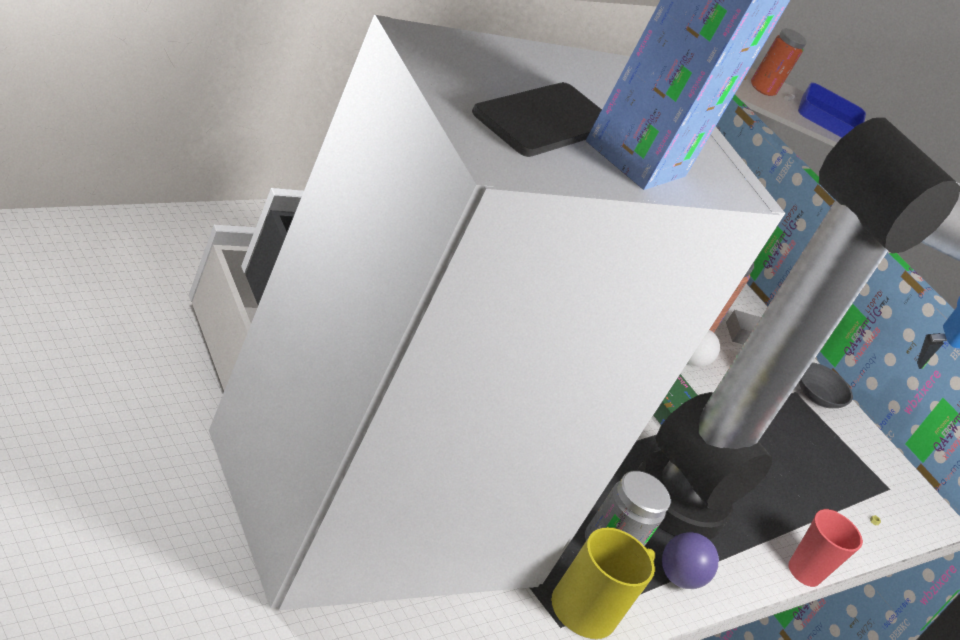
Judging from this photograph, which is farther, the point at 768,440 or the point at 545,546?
the point at 768,440

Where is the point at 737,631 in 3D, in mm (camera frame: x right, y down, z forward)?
(455, 550, 2490)

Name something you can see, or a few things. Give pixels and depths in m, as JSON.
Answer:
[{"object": "ball", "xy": [690, 560], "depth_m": 1.644}, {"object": "mug", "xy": [596, 592], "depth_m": 1.523}]

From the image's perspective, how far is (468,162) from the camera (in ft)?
3.72

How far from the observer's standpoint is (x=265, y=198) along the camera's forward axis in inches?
76.81

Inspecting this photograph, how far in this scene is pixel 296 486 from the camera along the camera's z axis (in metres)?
1.38

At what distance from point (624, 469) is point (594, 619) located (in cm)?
30.8

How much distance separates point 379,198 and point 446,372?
0.543 feet

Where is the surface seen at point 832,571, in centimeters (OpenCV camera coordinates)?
(44.1, 31.5, 176.6)

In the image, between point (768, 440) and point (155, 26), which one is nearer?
point (155, 26)

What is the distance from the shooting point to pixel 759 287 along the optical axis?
7.823ft

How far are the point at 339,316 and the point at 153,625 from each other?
350 millimetres

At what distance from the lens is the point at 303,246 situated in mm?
1377

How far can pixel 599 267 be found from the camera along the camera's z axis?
4.056 feet

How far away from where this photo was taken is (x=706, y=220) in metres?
1.25

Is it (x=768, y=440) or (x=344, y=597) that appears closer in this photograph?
(x=344, y=597)

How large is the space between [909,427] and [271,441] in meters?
1.16

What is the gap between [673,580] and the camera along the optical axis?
166.3 cm
